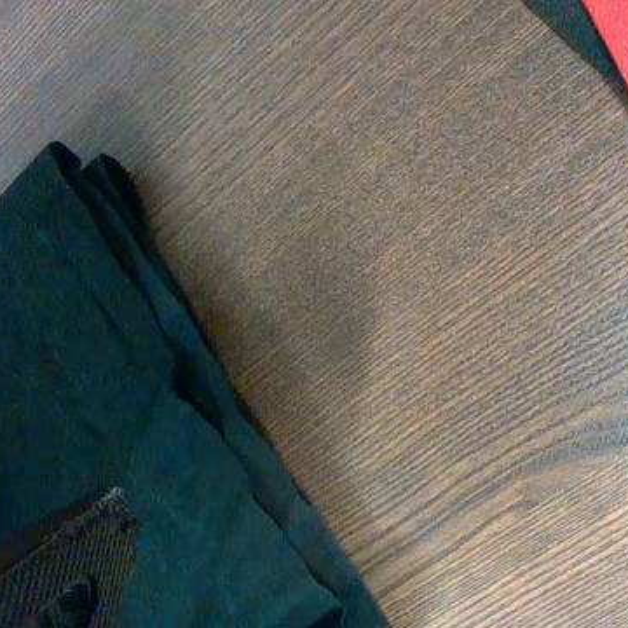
Sideways distance, fingertips to the black fabric near (39, 391)?
Answer: 0.17 metres to the left, roughly.
